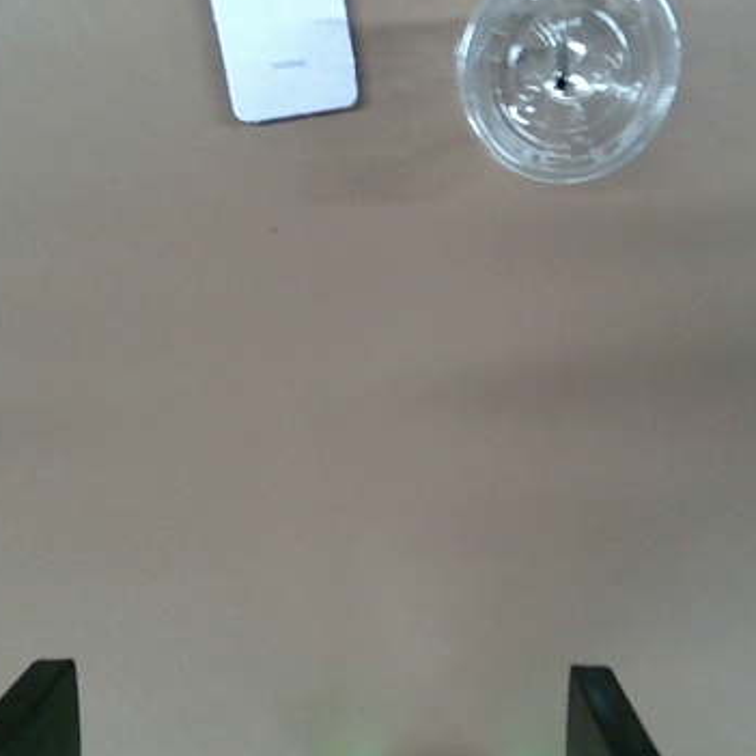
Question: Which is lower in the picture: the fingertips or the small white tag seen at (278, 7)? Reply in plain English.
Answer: The fingertips are lower in the picture.

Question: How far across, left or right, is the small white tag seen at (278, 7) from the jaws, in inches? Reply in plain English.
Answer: The horizontal offset in the image from the tool tip to the small white tag seen at (278, 7) is 1.9in left.

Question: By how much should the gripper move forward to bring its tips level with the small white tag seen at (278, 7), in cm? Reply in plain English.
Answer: The gripper's remaining advance to be level with the small white tag seen at (278, 7) is 34.5cm.

